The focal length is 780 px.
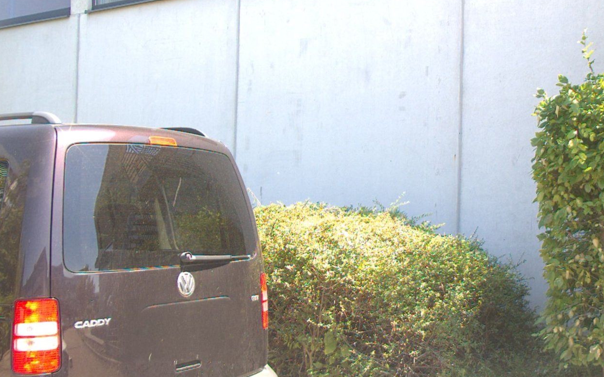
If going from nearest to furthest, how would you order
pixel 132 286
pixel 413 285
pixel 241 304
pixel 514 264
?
pixel 132 286
pixel 241 304
pixel 413 285
pixel 514 264

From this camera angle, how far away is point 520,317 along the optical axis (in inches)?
242

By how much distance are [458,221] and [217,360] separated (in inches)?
157

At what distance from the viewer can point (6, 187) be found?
3473 mm

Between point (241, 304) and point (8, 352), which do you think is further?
point (241, 304)

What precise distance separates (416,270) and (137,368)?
6.74 ft

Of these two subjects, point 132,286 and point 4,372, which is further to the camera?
point 132,286

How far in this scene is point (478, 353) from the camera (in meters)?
5.02

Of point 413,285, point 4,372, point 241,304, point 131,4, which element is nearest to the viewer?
point 4,372

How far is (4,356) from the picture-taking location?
10.7 ft

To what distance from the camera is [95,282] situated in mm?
3490

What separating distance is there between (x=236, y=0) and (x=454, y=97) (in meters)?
3.10

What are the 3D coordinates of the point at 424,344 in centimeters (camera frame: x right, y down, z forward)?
(76, 93, 480)

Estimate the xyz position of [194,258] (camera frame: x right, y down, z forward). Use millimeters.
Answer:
(-528, 332, 3907)

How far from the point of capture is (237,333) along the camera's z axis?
421cm

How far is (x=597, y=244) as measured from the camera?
440 centimetres

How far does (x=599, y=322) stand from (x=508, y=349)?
816 mm

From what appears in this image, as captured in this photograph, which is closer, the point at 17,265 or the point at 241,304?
the point at 17,265

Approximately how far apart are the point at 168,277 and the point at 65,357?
61cm

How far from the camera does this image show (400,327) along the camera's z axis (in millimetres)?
4832

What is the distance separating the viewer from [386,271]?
16.6ft

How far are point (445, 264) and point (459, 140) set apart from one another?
7.80ft

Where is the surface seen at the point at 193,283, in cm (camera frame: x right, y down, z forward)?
(-52, 44, 383)
